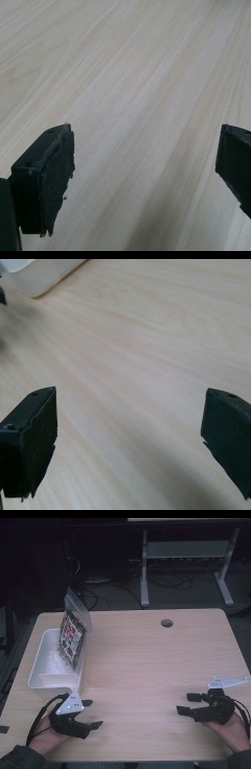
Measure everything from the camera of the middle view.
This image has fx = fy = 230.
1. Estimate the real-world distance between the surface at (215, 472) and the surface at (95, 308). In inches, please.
8.7 in
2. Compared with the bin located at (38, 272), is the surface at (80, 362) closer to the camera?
Yes.
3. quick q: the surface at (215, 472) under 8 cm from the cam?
No.
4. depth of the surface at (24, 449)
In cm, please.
Roughly 6.3 cm from the viewpoint.
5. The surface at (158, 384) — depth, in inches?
Roughly 7.1 in from the viewpoint.
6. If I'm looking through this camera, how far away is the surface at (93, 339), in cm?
It's 24.2 cm away.
